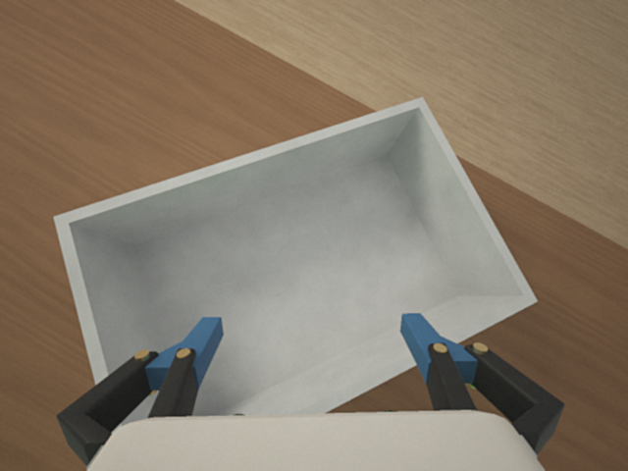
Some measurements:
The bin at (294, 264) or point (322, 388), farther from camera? From the camera's viewpoint, the farther of the bin at (294, 264) and point (322, 388) is the bin at (294, 264).
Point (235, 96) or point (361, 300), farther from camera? From the camera's viewpoint, the farther of point (235, 96) and point (361, 300) is point (235, 96).
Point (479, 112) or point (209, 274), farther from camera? From the camera's viewpoint, the farther of point (479, 112) and point (209, 274) is point (479, 112).
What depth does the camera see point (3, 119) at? Relative to the camera, point (3, 119) sits at a depth of 28.1 centimetres.
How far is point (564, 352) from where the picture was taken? Relative to the camera, point (564, 352) sits at a depth of 28.1 centimetres.
